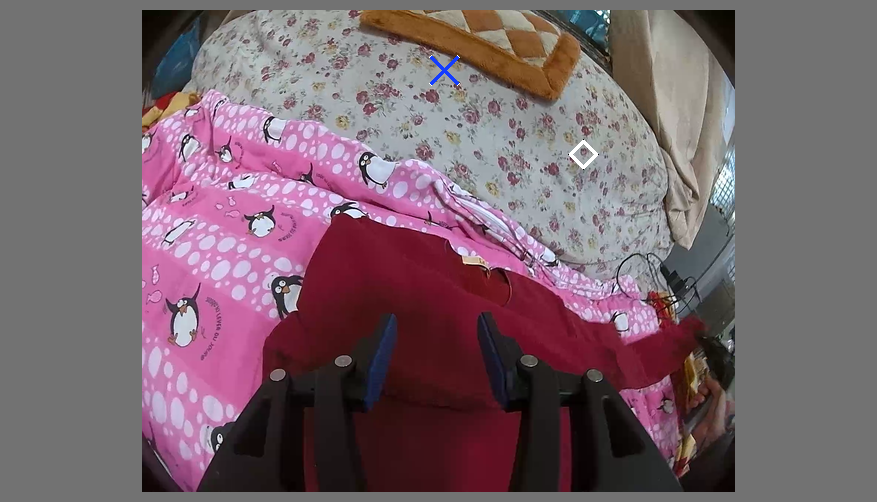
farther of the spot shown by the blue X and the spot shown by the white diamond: spot shown by the white diamond
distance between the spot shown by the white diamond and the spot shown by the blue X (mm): 313
